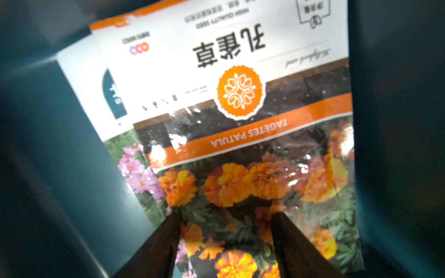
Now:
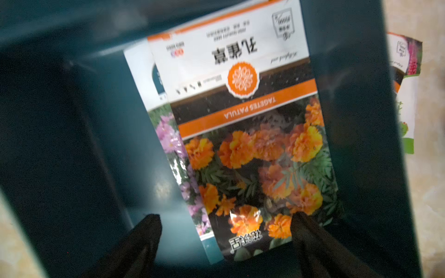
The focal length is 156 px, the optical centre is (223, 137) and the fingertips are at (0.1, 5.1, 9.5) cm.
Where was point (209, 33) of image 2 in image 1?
[189, 16]
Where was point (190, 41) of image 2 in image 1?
[159, 29]
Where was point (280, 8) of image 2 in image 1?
out of view
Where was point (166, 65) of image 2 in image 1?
[125, 68]
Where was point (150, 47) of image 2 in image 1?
[97, 40]
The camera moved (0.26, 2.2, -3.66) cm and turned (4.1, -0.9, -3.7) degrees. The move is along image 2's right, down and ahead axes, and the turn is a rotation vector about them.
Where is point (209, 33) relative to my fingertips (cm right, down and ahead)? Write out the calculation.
Same point in image 1: (189, 16)
Lens distortion: small
Without the rotation = (189, 16) rotated by (-4.1, 0.9, 3.7) degrees = (200, 32)
Shift in x = 200 - 209 = -9 px, too small to triangulate
Depth by eye ≈ 10.8 cm
Right of the camera ≈ -0.9 cm
Down from the camera ≈ -6.7 cm
From the fingertips = (right, down, depth) - fingertips = (-0.9, -6.7, 10.8) - (0.1, 5.1, 9.5) = (-1.0, -11.8, 1.3) cm
Between the fingers? no
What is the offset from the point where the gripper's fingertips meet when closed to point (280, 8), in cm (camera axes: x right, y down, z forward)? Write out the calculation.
Same point in image 1: out of view, so can't triangulate
Depth by eye ≈ 11.2 cm
Right of the camera ≈ 4.1 cm
Down from the camera ≈ -8.6 cm
From the fingertips = (right, down, depth) - fingertips = (4.1, -8.6, 11.2) - (0.1, 5.1, 9.5) = (4.0, -13.7, 1.7) cm
Between the fingers? no
